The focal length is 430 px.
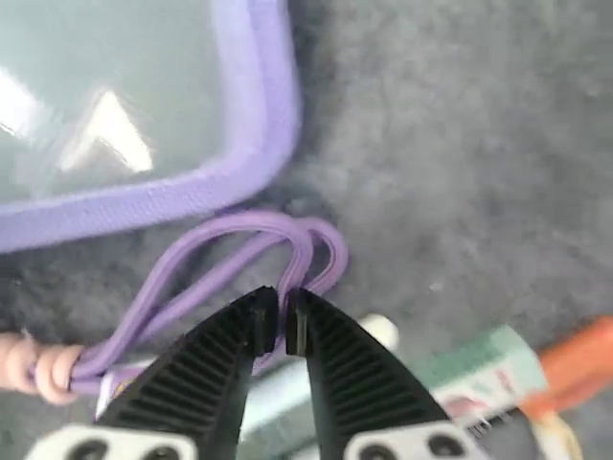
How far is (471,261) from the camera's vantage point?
0.141 meters

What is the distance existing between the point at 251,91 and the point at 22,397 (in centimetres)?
14.1

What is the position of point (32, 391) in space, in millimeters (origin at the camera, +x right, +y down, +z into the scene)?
(-97, 59, 156)

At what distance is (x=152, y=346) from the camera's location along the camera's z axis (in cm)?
15.5

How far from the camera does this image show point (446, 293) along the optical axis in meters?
0.145

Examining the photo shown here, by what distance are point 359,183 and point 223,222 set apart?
0.044 metres

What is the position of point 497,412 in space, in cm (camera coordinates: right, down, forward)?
(7.0, 6.6, 15.5)

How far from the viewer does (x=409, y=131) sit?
12.8 centimetres

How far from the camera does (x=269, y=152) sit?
0.130m

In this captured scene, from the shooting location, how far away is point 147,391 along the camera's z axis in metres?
0.088

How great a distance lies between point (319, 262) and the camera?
0.479ft

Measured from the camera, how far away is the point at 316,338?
0.364ft

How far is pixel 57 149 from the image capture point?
5.20 inches

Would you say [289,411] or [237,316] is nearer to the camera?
[237,316]

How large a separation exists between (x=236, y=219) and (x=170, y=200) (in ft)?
0.068

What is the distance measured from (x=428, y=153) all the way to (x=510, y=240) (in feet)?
0.130

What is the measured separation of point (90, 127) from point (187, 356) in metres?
0.076

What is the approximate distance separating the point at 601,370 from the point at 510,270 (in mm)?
49

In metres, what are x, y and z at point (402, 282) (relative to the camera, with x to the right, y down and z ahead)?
(0.033, 0.019, 0.144)
